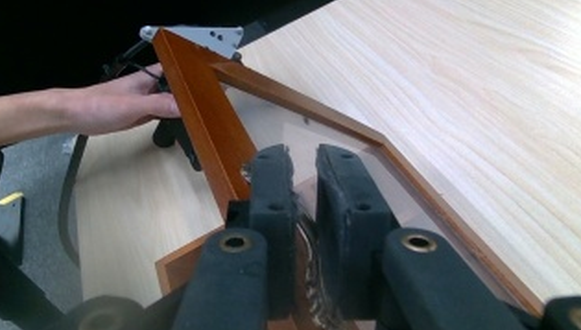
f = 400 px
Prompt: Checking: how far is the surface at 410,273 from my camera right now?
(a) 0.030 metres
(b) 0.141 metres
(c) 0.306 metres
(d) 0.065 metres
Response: (d) 0.065 metres

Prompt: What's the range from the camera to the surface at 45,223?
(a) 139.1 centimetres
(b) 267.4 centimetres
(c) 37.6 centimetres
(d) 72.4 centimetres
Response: (a) 139.1 centimetres

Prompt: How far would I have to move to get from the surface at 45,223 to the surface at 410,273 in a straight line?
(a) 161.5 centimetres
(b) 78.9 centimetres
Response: (a) 161.5 centimetres

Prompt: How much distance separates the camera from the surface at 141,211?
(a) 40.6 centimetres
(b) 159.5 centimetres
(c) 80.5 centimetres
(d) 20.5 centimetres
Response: (a) 40.6 centimetres

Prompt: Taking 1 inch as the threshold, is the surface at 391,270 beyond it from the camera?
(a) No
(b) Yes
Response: (b) Yes

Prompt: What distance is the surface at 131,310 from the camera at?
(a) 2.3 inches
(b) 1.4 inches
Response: (a) 2.3 inches

